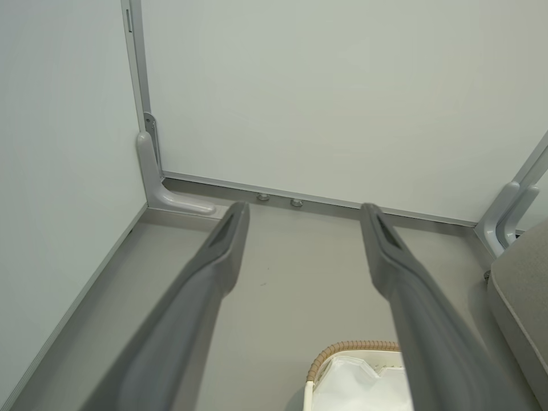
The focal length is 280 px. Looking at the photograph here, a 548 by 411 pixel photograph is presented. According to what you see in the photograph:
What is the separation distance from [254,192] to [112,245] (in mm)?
354

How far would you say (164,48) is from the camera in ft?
1.791

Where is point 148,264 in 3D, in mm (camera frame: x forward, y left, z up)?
(545, 234, -111)

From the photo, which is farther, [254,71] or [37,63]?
[254,71]

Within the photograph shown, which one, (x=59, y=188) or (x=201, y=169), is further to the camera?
(x=201, y=169)

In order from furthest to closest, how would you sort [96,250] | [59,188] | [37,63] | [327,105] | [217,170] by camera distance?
1. [217,170]
2. [327,105]
3. [96,250]
4. [59,188]
5. [37,63]

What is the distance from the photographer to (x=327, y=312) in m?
0.544

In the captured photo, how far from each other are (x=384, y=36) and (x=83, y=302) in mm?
701

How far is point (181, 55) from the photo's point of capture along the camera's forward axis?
554mm

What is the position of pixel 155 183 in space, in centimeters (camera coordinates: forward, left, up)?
(61.3, 25.0, 4.7)

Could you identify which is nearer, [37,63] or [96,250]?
[37,63]

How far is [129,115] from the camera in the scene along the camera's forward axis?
1.667 ft

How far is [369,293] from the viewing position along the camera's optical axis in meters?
0.591

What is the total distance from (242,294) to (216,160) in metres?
0.342

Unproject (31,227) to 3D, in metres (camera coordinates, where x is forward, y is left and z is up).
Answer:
(0.352, 0.294, -0.027)

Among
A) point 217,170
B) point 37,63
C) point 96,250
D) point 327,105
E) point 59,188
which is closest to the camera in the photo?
point 37,63

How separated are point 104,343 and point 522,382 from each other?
74.0 centimetres

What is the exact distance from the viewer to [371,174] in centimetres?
70.6

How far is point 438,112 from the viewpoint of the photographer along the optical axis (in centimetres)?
57.9

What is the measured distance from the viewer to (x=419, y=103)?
570 millimetres

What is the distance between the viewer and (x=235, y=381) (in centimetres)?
43.8

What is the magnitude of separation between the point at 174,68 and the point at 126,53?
0.352ft

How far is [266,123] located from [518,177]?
0.666 metres
